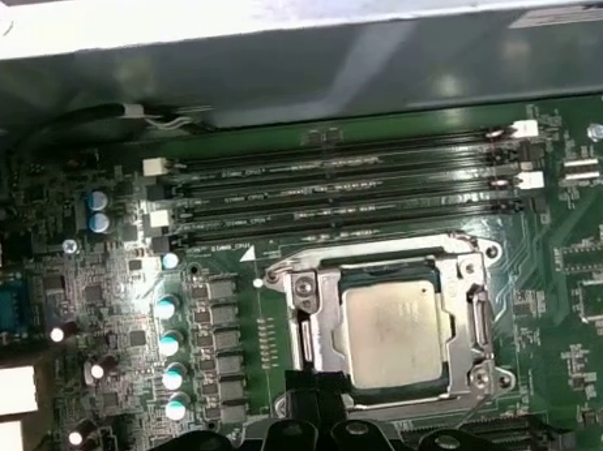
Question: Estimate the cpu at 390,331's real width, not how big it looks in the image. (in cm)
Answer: 3.9

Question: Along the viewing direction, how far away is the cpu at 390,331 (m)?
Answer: 0.211

